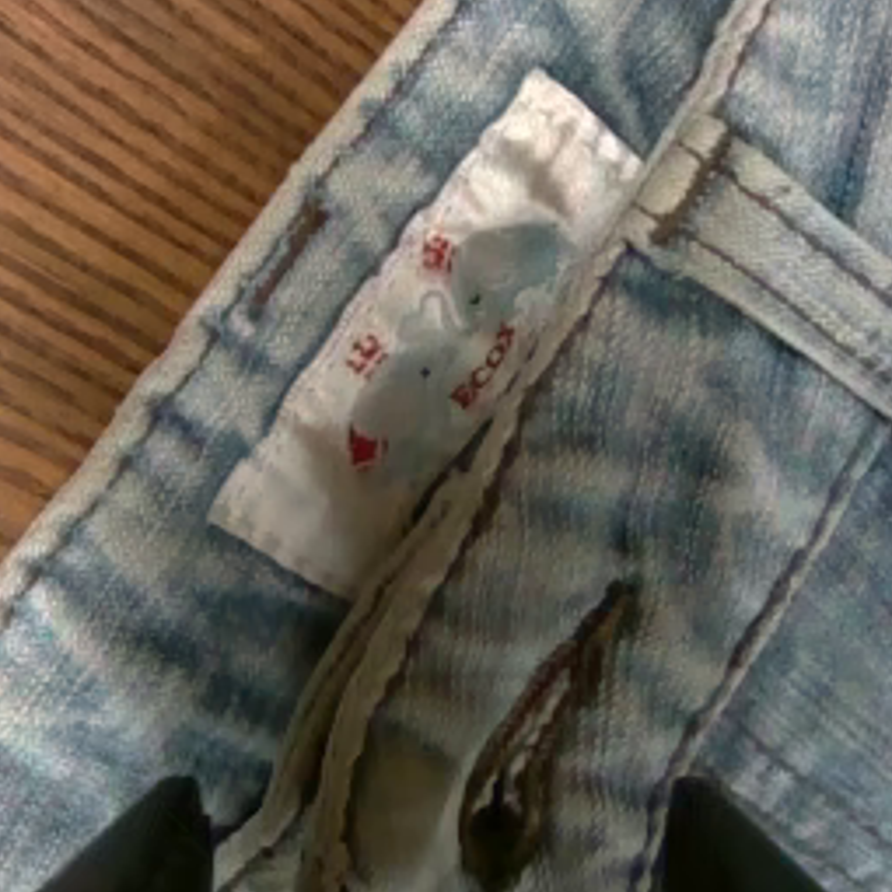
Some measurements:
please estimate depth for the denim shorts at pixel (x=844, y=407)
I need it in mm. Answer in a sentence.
The z-distance from the camera to the denim shorts at pixel (x=844, y=407) is 129 millimetres.
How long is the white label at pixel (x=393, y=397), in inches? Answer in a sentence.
The longest measurement of the white label at pixel (x=393, y=397) is around 2.2 inches.
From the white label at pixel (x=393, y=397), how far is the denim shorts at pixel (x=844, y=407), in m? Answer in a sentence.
The direct distance between the white label at pixel (x=393, y=397) and the denim shorts at pixel (x=844, y=407) works out to 0.053 metres.
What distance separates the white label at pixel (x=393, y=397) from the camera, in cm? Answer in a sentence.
The distance between the lens and the white label at pixel (x=393, y=397) is 11.5 centimetres.
